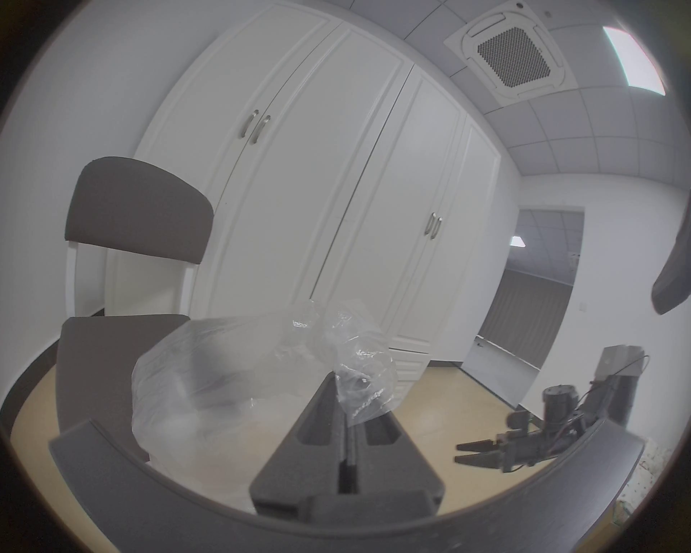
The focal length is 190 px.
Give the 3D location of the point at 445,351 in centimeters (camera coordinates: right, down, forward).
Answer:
(116.9, 87.0, 194.3)

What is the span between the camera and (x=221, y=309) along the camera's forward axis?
22.36 inches

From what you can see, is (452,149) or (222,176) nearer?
(222,176)

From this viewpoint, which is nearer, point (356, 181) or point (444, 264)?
point (356, 181)

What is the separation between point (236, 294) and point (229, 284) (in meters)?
0.043

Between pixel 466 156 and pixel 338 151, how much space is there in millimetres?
705

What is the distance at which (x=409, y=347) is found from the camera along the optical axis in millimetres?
911

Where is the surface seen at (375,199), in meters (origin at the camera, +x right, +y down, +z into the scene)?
(0.113, -0.290, 0.662)

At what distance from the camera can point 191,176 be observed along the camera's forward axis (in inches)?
17.15

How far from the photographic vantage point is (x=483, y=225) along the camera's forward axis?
89.4cm

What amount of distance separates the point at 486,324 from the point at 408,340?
651.9 cm

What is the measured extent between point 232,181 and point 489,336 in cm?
744.9

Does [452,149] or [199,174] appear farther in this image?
[452,149]

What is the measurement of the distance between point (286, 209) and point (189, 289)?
1.286 ft

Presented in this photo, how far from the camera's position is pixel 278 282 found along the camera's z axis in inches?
24.26

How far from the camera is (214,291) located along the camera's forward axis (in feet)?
1.794

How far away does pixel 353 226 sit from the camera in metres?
0.659

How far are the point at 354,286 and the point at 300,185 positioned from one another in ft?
1.347

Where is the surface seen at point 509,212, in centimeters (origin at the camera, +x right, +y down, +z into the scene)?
(214.4, -83.9, 186.0)

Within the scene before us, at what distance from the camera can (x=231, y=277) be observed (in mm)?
558

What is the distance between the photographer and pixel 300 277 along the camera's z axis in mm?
638

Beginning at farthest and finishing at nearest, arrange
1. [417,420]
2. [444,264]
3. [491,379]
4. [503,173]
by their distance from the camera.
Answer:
[491,379] > [503,173] > [417,420] > [444,264]

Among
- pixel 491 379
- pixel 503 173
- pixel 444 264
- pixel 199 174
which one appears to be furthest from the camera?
pixel 491 379
